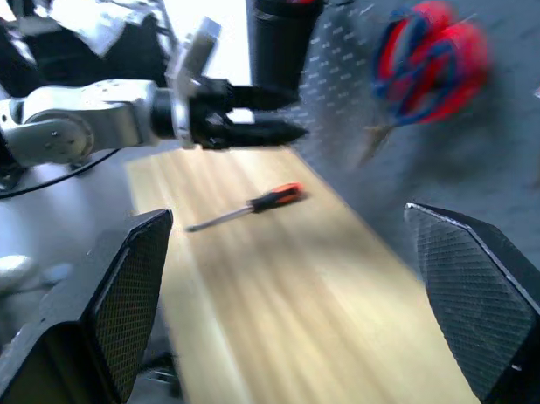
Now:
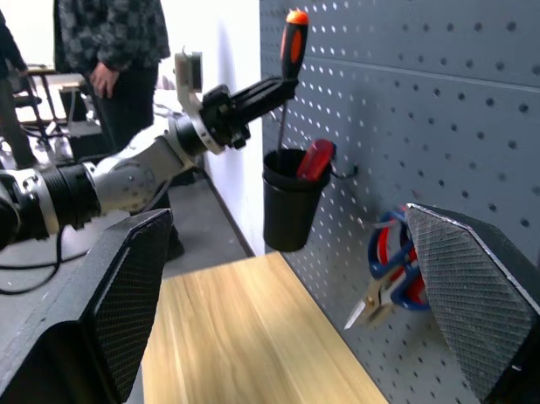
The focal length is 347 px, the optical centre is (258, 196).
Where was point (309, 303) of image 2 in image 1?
[303, 166]
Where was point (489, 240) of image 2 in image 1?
on the gripper
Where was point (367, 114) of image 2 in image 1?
out of view
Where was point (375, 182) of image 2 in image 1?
[374, 7]
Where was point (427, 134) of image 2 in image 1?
out of view
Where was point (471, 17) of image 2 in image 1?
out of view
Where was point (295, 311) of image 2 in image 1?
[290, 175]
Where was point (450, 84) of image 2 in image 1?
out of view
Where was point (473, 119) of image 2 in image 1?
out of view
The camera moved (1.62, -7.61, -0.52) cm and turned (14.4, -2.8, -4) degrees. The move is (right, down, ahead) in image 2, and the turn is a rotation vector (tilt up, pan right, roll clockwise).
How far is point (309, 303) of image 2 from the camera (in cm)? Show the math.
In image 1: (303, 166)
Lens distortion: small
With the camera's turn undone = (303, 166) rotated by (-14.4, 2.8, 4) degrees = (320, 258)
Disparity in y = 258 − 303 = -45 px
Pixels from centre = 258 − 196 = 62 px
Depth = (focal length × move down − pixels from centre × move ahead) ÷ disparity = (347 × (-7.61) − 62 × (-0.52)) ÷ (-45) = (-2640.67 − (-32.24)) ÷ (-45) = -2608.43 ÷ (-45) = 58.0 cm
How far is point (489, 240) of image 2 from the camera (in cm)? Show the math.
In image 1: it moves with the camera, so can't triangulate
Depth ≈ 7.2 cm
